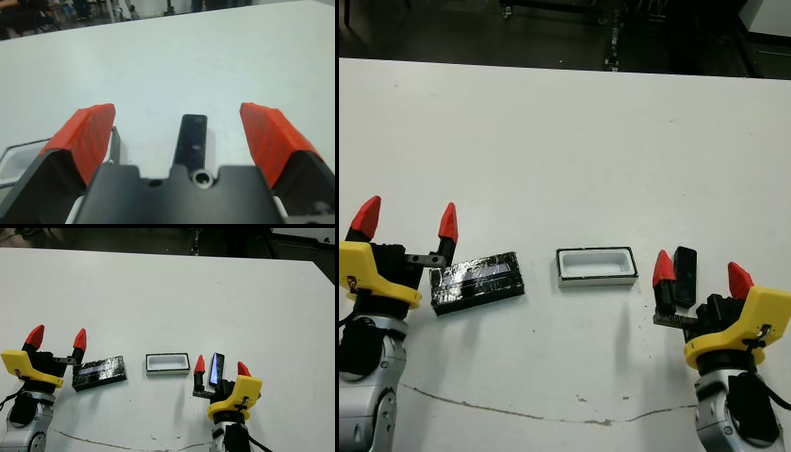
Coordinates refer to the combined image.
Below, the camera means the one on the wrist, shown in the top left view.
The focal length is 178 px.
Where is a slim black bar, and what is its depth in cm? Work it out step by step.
Pixel: (193, 139)
Endpoints: (177, 142), (205, 148)
Span in the image = √((205 − 177)² + (148 − 142)²) = 29 px
Actual span ≈ 2.6 cm
Distance from the camera = focal length × actual span ÷ span in the image = 178 × 2.6 ÷ 29 = 16.0 cm
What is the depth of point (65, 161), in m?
0.073
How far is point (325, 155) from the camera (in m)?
0.162
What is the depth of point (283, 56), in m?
0.313
